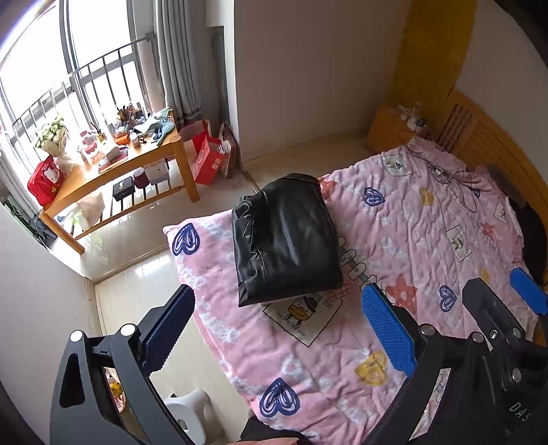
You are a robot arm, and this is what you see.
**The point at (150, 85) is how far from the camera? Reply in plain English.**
1119 millimetres or so.

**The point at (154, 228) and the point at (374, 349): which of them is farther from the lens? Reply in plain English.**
The more distant is the point at (154, 228).

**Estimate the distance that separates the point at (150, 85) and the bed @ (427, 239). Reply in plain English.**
2014 millimetres

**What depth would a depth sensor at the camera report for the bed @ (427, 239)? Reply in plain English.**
Roughly 751 millimetres from the viewpoint.

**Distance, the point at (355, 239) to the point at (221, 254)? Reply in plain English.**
About 481 millimetres.

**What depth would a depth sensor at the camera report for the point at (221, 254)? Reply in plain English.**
It's 667 millimetres away.

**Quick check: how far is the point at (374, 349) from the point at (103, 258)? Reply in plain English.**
Best guess: 1674 millimetres.

